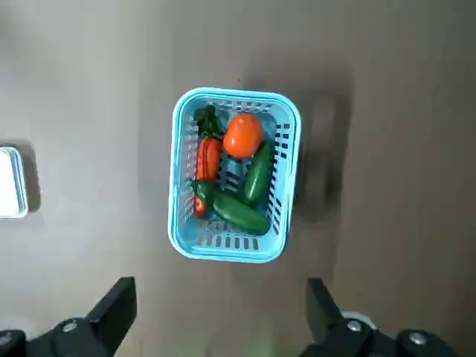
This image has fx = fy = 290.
**Question:** Looking at the picture, what's the actual width of the tomato at (244, 134)? [centimetres] Round it. Number only.
**Answer:** 7

**Question:** Tell me the distance between the light-blue shopping basket at (236, 93) and the tomato at (244, 134). [centimetres] Round it. Number only.
**Answer:** 10

